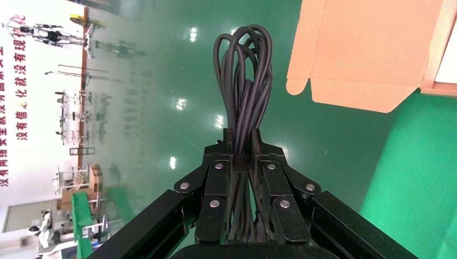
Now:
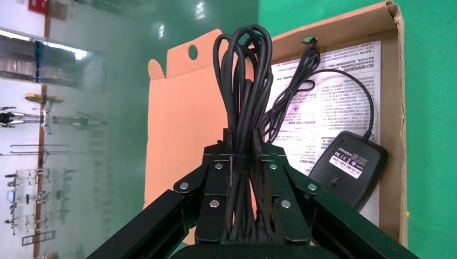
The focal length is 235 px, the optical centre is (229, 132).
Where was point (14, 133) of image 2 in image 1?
[62, 52]
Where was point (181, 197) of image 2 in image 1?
on the gripper
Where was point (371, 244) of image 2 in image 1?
on the gripper
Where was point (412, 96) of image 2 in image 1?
out of view
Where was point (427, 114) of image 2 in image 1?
out of view
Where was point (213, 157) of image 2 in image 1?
on the gripper
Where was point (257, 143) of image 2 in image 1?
on the gripper
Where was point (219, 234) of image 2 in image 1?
on the gripper
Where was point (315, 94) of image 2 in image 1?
out of view
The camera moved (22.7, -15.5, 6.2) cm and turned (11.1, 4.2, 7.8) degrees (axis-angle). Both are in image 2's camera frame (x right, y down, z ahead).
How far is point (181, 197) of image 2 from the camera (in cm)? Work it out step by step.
In image 1: it moves with the camera, so can't triangulate
Estimated depth ≈ 10.0 cm
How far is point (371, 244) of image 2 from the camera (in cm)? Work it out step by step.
In image 1: it moves with the camera, so can't triangulate
Estimated depth ≈ 7.6 cm
